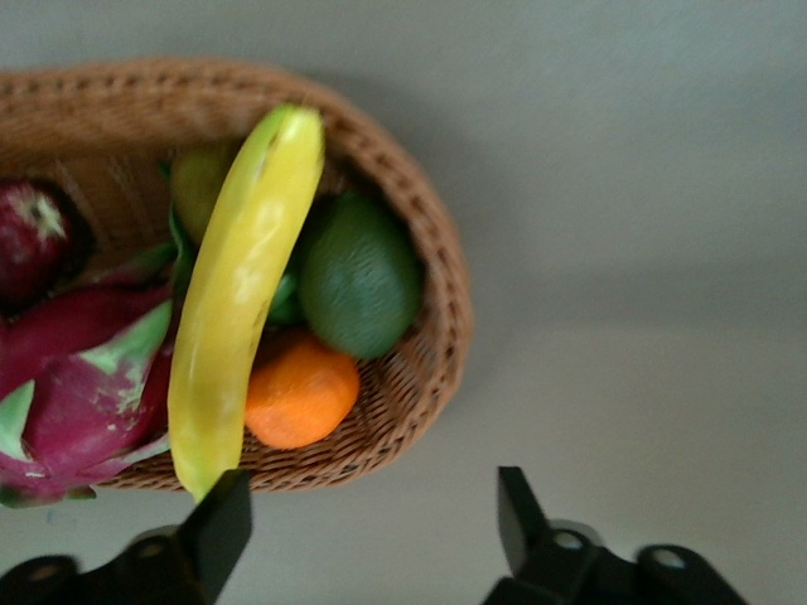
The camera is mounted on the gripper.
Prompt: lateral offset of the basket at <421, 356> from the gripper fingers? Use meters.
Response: Right 0.020 meters

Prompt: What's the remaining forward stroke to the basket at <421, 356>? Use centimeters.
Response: 11.5 centimeters

